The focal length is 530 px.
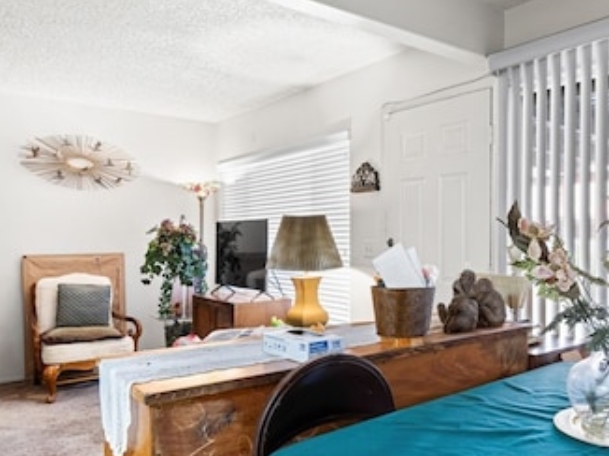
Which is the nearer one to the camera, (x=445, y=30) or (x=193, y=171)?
(x=445, y=30)

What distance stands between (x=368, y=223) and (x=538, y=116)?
151 cm

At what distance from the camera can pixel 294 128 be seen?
484cm

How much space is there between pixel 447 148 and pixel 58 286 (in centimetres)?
362

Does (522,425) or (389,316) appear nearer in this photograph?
(522,425)

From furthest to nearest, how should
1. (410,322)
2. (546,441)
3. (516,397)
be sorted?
(410,322), (516,397), (546,441)

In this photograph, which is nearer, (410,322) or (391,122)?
(410,322)

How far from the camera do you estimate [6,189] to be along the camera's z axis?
520 cm

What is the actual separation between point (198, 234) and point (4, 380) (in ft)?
7.26

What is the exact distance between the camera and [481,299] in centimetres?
198

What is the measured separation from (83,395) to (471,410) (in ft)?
13.1

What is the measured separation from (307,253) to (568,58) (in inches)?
66.6

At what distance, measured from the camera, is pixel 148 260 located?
515cm

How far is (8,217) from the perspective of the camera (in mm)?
5219

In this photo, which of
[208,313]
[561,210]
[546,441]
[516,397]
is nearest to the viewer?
[546,441]

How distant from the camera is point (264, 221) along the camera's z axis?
5196mm

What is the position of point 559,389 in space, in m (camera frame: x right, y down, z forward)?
(0.76, 0.48, 1.51)

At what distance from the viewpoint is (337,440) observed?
1.15 meters

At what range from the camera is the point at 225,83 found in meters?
4.57

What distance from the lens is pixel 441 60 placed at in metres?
3.33

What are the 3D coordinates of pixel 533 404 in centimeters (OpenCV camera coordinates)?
(62, 47, 138)

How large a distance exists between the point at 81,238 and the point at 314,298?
4.19 m

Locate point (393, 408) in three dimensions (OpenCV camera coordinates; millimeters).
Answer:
(245, 480, 1416)
